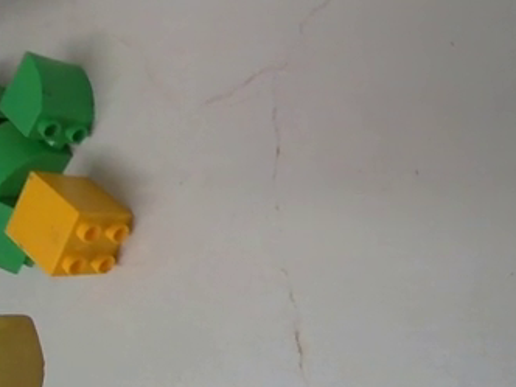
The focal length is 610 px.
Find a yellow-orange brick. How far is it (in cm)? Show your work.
Location: (69, 223)
Edge pixels: (18, 203), (119, 250)
Span in the image = √((119 − 18)² + (250 − 203)²) = 111 px
True span ≈ 4.9 cm
Distance from the camera = focal length × true span / span in the image = 610 × 4.9 / 111 = 26.9 cm
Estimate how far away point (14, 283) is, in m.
0.314
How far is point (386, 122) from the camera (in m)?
0.226
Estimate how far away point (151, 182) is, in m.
0.278
